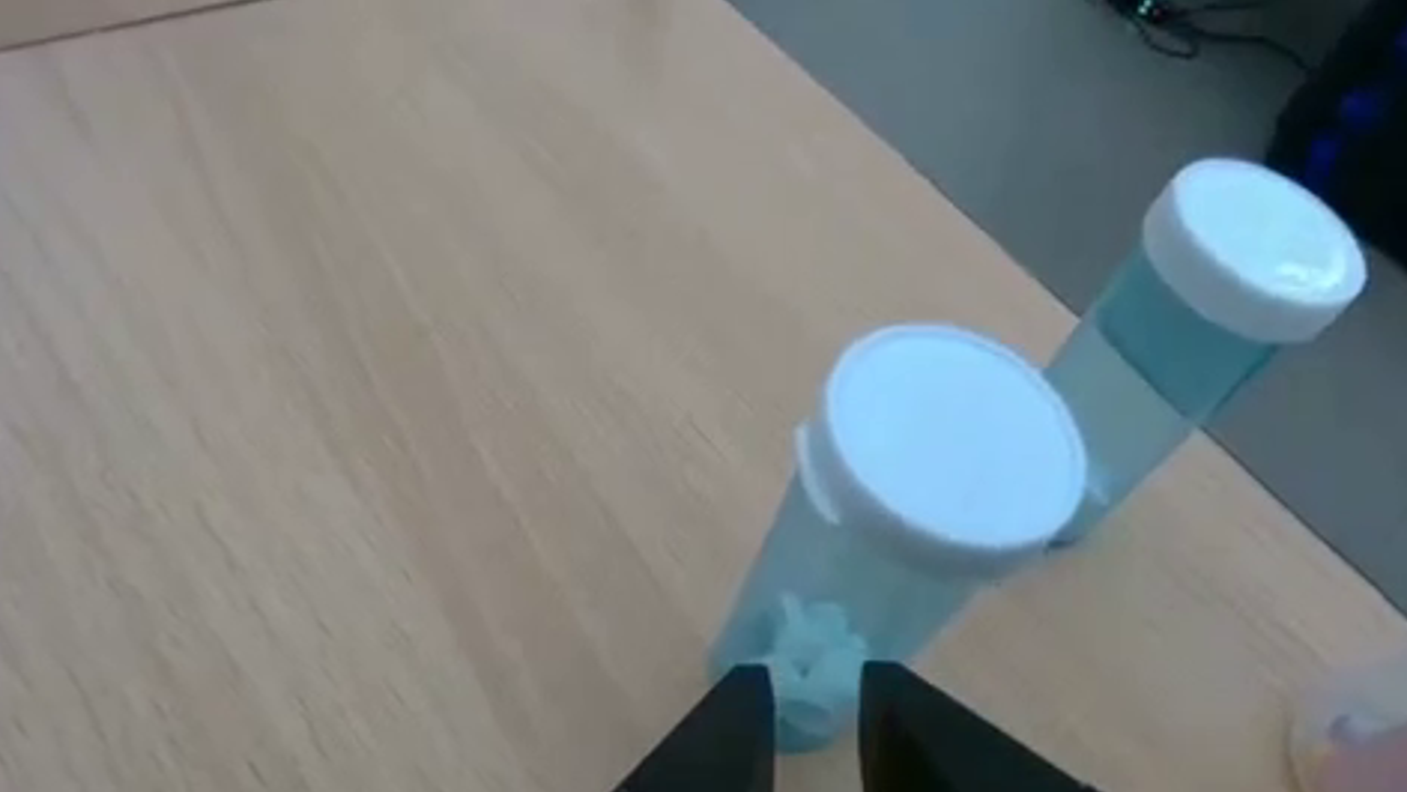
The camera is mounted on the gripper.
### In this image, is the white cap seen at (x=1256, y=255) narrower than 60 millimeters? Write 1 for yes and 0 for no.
1

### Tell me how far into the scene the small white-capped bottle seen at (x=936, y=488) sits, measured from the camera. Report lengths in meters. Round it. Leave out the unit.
0.08

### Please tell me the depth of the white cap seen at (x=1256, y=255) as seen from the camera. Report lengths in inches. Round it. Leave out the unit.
5

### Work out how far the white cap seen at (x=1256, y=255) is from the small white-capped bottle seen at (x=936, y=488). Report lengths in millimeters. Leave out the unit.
65

